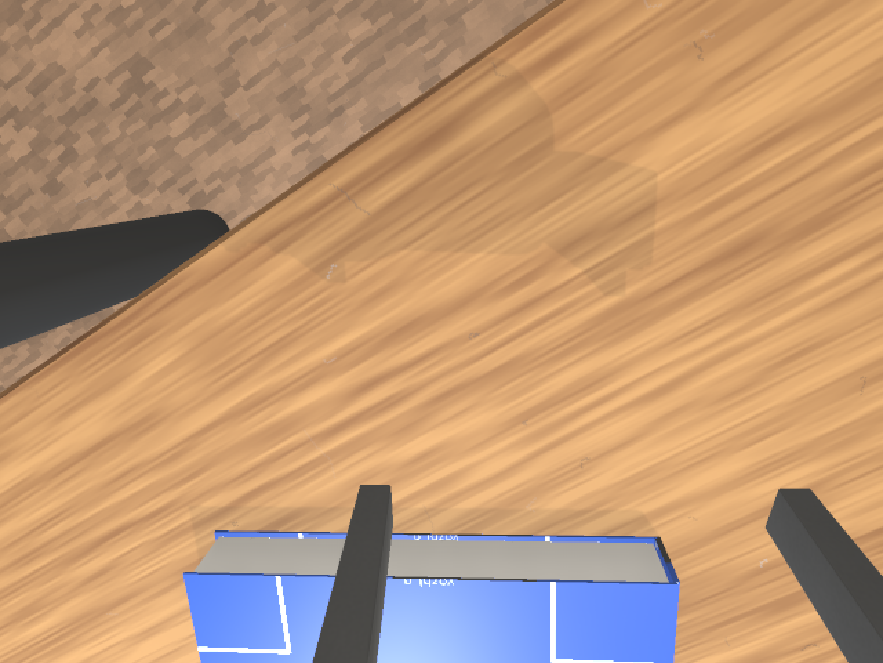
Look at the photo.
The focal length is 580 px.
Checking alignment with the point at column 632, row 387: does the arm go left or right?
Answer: right
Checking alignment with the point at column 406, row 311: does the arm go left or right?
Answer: left
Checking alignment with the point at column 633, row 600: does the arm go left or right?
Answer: right
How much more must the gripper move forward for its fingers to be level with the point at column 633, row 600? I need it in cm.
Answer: 3.4cm
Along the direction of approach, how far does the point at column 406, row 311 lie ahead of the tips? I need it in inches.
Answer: 3.2in
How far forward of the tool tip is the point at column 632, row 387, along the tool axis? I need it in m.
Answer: 0.070m
